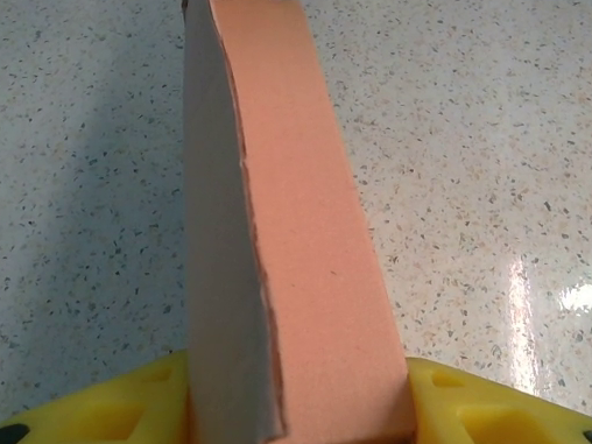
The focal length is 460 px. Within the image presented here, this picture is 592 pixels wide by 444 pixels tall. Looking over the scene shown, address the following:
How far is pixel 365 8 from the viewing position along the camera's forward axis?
30.9 centimetres

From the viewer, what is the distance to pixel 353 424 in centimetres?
7.2

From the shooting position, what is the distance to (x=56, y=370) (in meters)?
0.196

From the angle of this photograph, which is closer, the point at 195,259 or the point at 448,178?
the point at 195,259

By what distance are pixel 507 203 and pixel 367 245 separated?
17.1cm

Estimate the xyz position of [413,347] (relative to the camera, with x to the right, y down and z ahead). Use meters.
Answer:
(0.052, 0.055, 0.200)

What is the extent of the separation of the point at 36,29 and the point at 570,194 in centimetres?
34.5

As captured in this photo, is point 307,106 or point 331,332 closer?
point 331,332

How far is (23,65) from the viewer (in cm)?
28.4

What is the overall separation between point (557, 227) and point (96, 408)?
0.751 ft

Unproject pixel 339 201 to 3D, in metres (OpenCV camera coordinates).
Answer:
(0.010, -0.005, 0.100)

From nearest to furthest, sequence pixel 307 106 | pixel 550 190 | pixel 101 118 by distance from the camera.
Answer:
pixel 307 106
pixel 550 190
pixel 101 118

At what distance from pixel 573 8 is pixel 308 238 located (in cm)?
32.6

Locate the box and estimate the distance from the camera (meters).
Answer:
(297, 194), 0.099 meters

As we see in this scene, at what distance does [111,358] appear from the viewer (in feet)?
0.650

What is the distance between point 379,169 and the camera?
0.805 feet

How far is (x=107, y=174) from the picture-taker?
24.5cm

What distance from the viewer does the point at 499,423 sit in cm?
7.0
